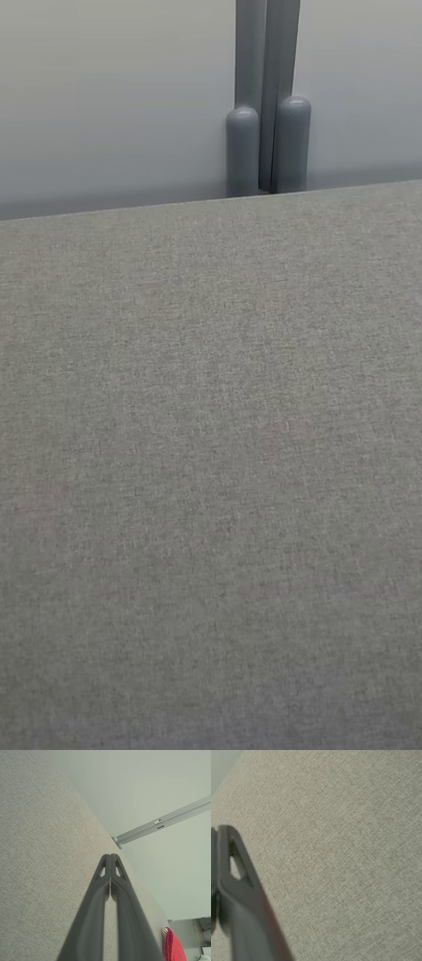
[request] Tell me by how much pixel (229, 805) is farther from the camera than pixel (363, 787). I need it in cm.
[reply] Approx. 13.8 cm
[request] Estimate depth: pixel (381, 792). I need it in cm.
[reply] Approx. 25.8 cm
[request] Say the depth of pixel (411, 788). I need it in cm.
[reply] Approx. 24.4 cm
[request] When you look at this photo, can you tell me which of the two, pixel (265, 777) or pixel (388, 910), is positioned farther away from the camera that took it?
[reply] Pixel (265, 777)
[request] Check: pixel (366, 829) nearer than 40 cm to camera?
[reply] Yes
